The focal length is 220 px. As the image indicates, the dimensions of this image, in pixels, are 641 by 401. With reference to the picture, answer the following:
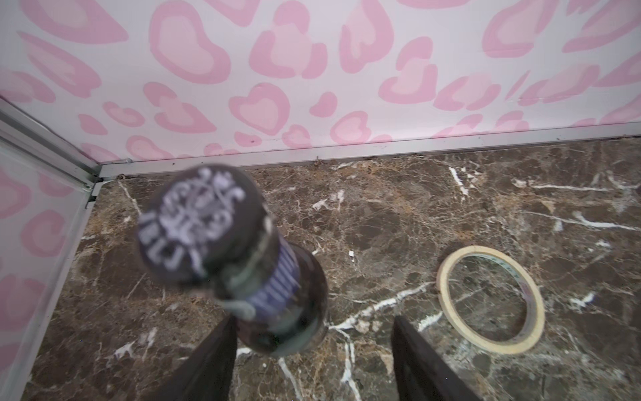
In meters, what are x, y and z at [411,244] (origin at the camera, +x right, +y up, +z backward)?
(0.111, -0.047, -0.253)

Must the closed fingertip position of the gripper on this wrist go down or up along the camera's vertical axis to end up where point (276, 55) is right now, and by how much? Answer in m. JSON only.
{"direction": "up", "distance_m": 0.185}

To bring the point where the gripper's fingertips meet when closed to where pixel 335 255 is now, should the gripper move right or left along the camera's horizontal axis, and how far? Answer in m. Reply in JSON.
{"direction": "right", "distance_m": 0.025}

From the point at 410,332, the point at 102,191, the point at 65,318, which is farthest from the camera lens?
the point at 102,191

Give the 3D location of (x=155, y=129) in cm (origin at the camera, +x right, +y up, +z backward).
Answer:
(-20.9, 8.8, -29.7)

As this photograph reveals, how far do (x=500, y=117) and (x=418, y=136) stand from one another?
0.346 feet

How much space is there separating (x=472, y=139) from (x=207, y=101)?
1.133 ft

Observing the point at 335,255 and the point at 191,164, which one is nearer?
the point at 335,255

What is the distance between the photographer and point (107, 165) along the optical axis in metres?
0.347

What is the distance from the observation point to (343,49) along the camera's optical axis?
0.723 ft

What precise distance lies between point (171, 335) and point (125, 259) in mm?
107

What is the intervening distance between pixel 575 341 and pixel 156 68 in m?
0.474

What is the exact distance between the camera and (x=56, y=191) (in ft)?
1.048

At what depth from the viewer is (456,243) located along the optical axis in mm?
250

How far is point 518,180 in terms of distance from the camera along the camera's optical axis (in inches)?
10.84

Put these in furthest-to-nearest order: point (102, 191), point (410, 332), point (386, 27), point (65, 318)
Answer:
point (102, 191) > point (65, 318) > point (386, 27) > point (410, 332)

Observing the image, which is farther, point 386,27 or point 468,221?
point 468,221

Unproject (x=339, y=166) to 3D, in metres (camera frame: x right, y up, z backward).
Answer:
(0.035, 0.042, -0.301)

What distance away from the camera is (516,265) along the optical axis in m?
0.228

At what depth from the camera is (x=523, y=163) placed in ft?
0.934

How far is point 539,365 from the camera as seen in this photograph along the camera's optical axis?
0.202 metres

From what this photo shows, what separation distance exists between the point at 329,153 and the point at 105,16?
0.816 feet

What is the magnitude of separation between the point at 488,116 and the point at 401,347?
0.337 metres

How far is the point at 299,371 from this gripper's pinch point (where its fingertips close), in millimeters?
155

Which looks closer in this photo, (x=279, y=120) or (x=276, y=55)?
(x=276, y=55)

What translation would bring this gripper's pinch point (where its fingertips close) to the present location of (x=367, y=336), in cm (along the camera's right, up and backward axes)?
(5.3, -7.5, -12.5)

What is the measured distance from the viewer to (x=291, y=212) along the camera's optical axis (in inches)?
11.00
